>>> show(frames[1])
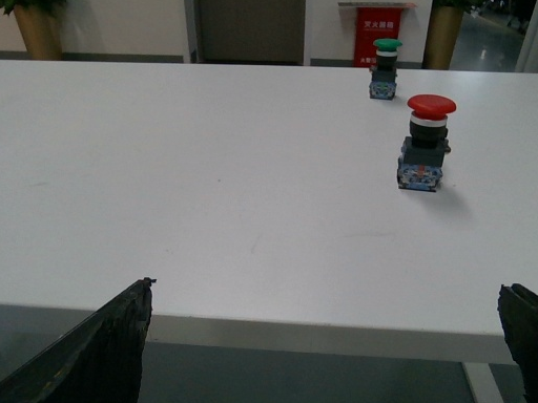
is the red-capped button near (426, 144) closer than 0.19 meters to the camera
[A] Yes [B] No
[B]
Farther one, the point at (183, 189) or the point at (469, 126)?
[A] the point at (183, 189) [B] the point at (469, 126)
[B]
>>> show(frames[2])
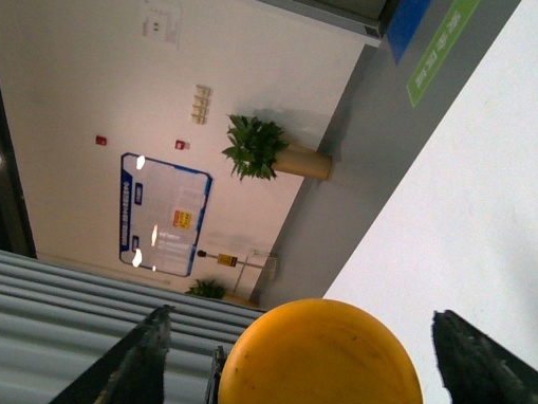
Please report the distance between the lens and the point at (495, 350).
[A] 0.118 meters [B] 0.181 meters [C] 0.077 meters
[C]
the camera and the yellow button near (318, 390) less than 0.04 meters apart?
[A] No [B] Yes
[A]
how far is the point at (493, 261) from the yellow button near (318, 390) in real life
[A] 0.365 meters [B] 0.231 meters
[A]
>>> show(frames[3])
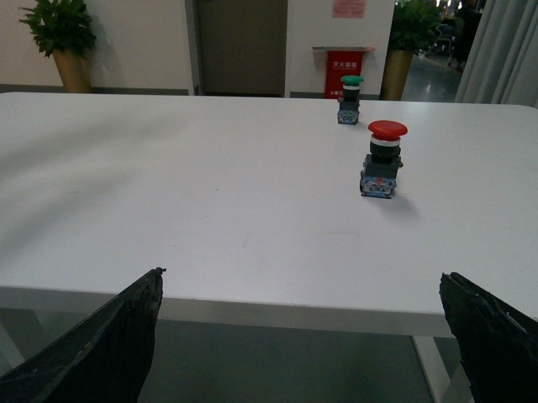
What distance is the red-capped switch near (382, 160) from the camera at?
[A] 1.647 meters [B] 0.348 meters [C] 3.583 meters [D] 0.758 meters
[B]
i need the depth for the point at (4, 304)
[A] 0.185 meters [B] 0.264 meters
[B]
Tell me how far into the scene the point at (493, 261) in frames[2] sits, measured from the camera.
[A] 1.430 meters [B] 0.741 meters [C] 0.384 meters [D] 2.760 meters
[C]
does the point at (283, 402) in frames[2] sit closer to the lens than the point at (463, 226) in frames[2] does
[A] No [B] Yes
[B]
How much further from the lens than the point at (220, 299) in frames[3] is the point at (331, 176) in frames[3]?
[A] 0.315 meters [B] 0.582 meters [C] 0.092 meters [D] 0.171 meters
[D]
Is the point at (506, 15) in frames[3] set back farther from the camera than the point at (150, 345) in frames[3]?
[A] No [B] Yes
[B]
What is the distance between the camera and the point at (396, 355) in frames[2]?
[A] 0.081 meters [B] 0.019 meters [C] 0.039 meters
[A]
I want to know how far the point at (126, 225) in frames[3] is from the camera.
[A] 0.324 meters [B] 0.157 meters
[A]
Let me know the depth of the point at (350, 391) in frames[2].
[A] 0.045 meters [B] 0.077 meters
[B]
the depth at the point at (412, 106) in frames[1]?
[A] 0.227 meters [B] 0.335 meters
[B]
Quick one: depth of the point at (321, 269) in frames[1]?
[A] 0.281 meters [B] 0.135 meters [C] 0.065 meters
[A]
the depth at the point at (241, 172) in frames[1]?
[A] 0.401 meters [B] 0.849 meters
[A]
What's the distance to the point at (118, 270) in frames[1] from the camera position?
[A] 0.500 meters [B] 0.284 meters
[B]
